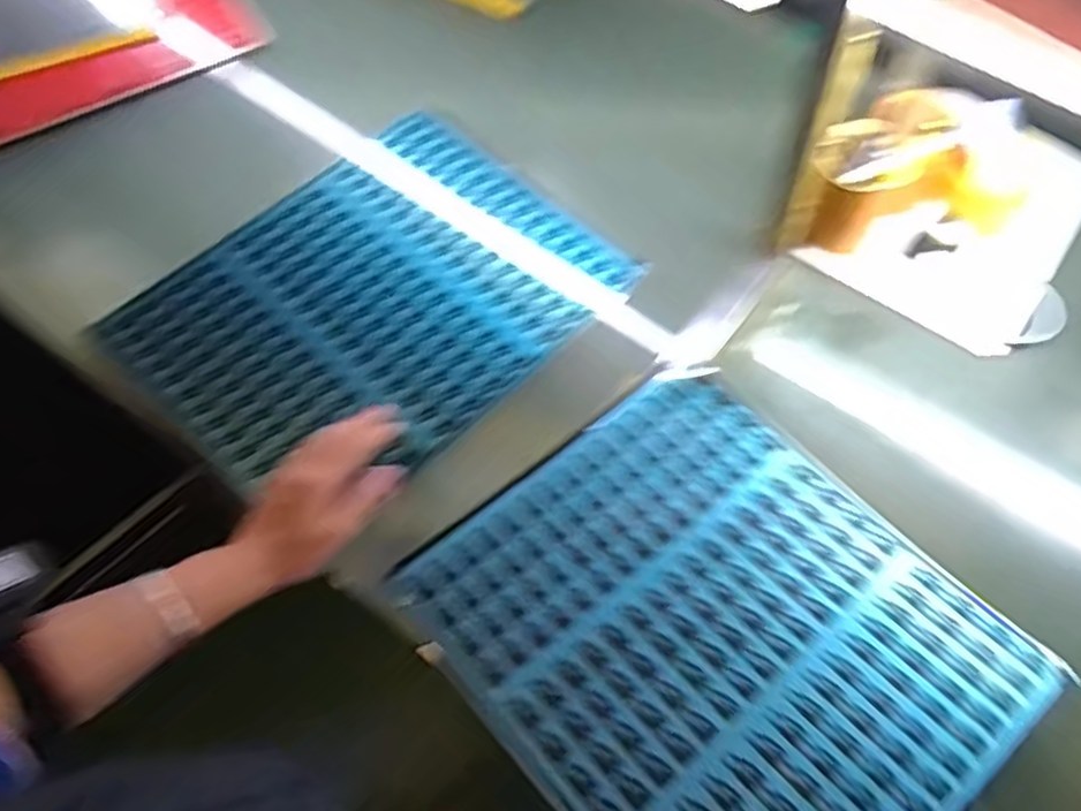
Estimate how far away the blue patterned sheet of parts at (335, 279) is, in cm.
74.8
